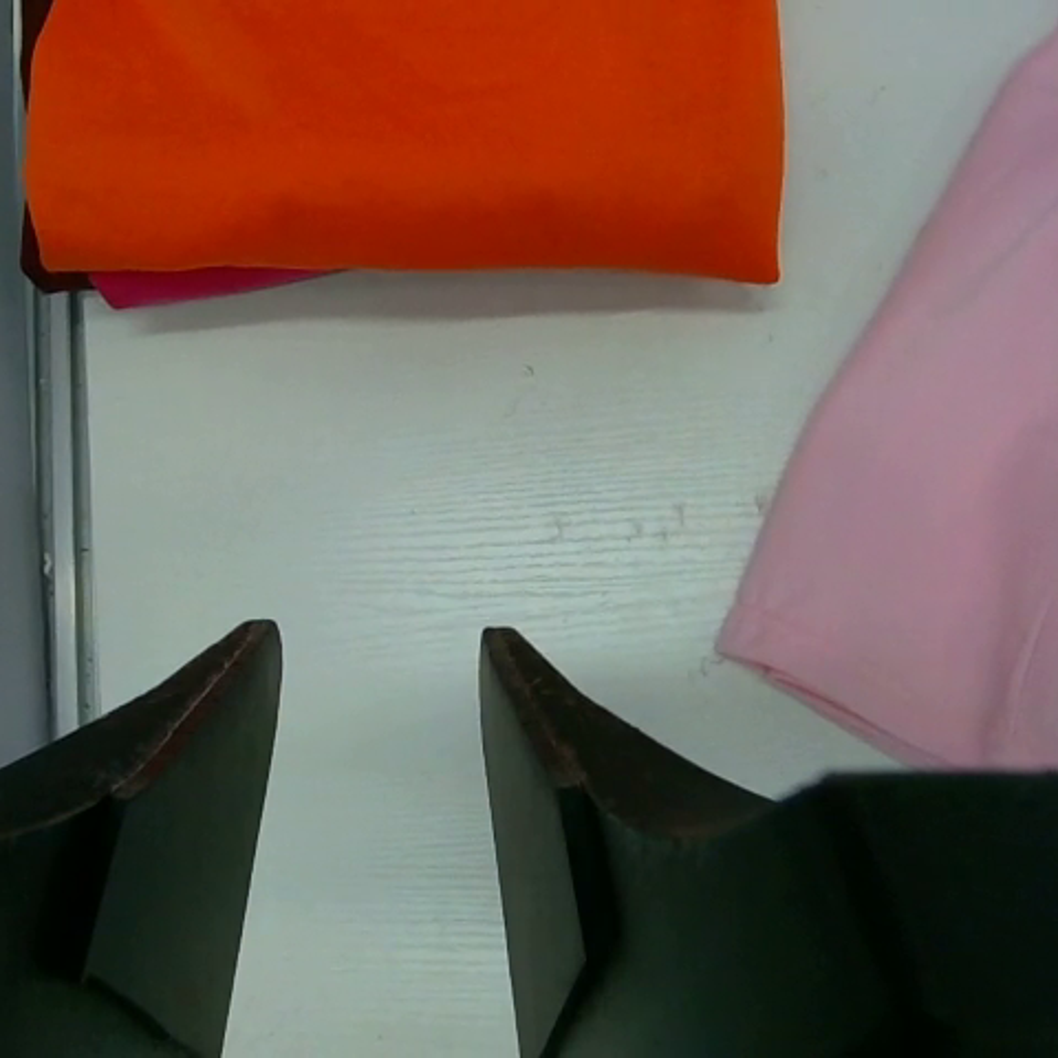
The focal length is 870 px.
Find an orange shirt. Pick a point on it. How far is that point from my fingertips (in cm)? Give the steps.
Where the fingertips would meet: at (378, 641), depth ≈ 14.9 cm
Orange shirt: at (397, 133), depth ≈ 28.7 cm
Forward = object depth - fingertip depth = 28.7 - 14.9 = 13.8 cm
Right of the fingertips ≈ 0.1 cm
Down from the fingertips ≈ -15.4 cm
Distance = √(forward² + right² + down²) = √(13.8² + 0.1² + (-15.4)²) = 20.7 cm
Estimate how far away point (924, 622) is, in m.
0.308
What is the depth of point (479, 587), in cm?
34.2
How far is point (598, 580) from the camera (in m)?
0.333
